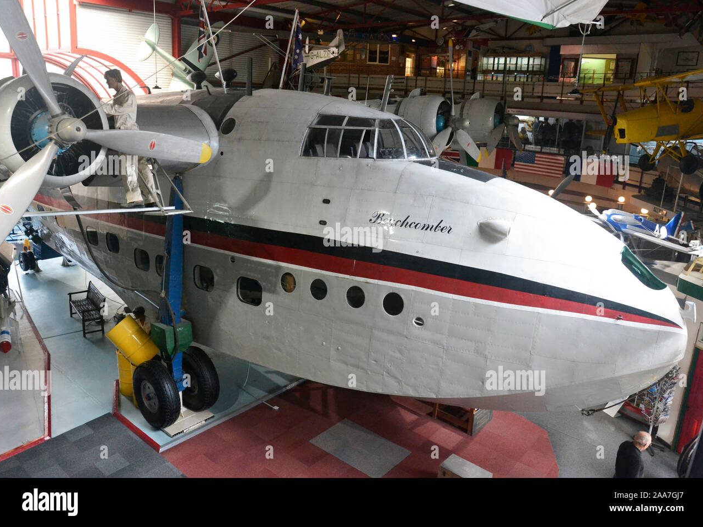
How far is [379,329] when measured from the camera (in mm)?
7351

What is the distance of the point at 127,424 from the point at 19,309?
267 inches

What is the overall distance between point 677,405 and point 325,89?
926cm

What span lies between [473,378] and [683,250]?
751 centimetres

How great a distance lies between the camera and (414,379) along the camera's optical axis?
23.8 ft

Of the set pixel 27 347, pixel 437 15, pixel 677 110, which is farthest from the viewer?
pixel 437 15

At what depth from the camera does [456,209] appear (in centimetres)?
708

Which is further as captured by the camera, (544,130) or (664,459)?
(544,130)

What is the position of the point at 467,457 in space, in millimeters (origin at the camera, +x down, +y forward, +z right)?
(3353, 9284, 2007)

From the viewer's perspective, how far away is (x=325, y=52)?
1442cm

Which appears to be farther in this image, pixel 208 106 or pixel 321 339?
pixel 208 106

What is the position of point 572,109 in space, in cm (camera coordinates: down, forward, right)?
(-727, 2546, 1044)

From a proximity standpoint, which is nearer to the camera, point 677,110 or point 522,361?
point 522,361

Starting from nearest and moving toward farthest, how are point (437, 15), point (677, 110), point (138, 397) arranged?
1. point (138, 397)
2. point (677, 110)
3. point (437, 15)

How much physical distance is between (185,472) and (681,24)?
26.7m

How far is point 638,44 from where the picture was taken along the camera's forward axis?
26.6 meters

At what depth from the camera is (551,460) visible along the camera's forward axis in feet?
30.7

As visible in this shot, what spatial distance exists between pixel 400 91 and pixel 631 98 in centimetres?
1282

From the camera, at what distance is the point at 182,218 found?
29.7 feet

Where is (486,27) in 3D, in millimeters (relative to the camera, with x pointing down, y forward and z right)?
(-11390, 25937, 6511)

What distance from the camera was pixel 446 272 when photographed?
6.92m

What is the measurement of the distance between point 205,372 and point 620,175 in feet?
71.5

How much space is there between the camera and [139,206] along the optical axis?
10080 mm
